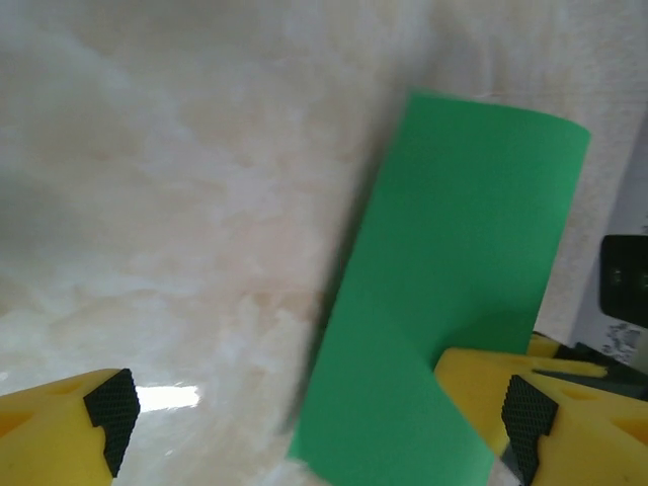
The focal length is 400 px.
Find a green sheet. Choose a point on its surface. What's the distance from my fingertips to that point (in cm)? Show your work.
Where the fingertips would meet: pixel (320, 391), depth ≈ 9.4 cm
Green sheet: pixel (449, 268), depth ≈ 17.6 cm
Ahead = object depth − fingertip depth = 17.6 − 9.4 = 8.2 cm
Right of the fingertips ≈ 5.7 cm
Down from the fingertips ≈ -2.4 cm
Total distance = √(ahead² + right² + down²) = √(8.2² + 5.7² + (-2.4)²) = 10.3 cm
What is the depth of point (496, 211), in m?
0.173
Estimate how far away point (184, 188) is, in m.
0.140
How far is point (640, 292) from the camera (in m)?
0.183
